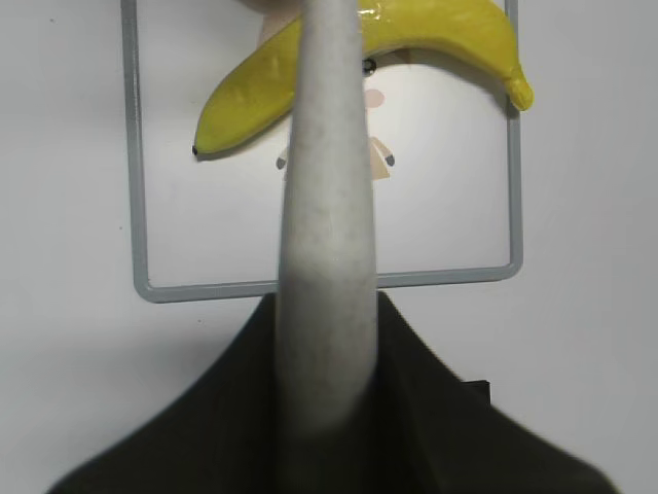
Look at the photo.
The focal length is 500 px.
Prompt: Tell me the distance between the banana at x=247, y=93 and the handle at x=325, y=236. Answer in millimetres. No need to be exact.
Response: 180 mm

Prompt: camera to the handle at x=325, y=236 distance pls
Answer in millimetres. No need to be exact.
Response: 86 mm

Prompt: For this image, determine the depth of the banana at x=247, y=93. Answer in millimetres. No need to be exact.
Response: 248 mm

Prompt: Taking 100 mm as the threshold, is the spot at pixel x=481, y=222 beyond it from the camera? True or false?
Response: true

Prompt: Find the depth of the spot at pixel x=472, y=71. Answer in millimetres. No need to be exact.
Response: 289 mm

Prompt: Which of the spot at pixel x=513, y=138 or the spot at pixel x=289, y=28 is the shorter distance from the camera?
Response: the spot at pixel x=289, y=28

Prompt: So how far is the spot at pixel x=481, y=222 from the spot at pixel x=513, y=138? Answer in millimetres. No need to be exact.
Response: 52 mm

